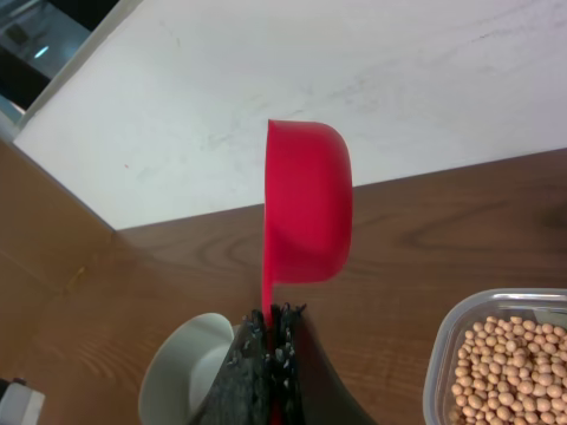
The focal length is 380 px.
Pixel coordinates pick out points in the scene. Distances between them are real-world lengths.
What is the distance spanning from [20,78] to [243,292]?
0.712 meters

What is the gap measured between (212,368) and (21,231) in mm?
801

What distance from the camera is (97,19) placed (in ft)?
1.895

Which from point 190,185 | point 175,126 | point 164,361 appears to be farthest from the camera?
point 190,185

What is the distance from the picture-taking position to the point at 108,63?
1.902 ft

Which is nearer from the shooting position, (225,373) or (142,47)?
(225,373)

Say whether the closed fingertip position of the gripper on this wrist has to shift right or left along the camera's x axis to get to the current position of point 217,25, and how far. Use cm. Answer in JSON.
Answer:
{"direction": "left", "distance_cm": 7.4}

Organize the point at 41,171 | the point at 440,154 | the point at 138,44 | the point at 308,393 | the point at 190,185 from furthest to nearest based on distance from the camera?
the point at 41,171 > the point at 190,185 > the point at 138,44 > the point at 440,154 > the point at 308,393

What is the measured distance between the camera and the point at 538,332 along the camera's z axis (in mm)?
246

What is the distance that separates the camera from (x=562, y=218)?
349mm

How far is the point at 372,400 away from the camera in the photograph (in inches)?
12.99

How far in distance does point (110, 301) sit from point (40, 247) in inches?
13.54

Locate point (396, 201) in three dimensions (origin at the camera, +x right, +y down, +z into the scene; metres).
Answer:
(0.141, -0.014, 0.489)

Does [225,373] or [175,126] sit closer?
[225,373]

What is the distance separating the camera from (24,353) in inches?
33.65

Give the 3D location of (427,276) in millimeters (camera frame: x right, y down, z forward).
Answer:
(142, 64, 387)

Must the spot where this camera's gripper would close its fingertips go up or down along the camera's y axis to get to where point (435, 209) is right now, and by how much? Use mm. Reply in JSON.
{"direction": "up", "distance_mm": 38}

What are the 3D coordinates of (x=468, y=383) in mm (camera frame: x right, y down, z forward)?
(113, 105, 241)

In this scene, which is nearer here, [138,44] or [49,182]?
[138,44]

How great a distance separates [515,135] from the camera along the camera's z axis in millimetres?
413

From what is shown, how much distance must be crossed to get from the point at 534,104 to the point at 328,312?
11.53 inches

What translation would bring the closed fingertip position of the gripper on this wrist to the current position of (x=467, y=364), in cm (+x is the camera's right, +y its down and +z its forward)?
(12.2, 6.2, 15.5)

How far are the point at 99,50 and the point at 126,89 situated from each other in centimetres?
6.8

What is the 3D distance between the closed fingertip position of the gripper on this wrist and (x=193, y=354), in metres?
0.358

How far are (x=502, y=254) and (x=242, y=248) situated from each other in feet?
1.233

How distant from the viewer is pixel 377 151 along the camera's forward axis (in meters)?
0.498

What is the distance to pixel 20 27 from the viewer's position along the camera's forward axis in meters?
0.683
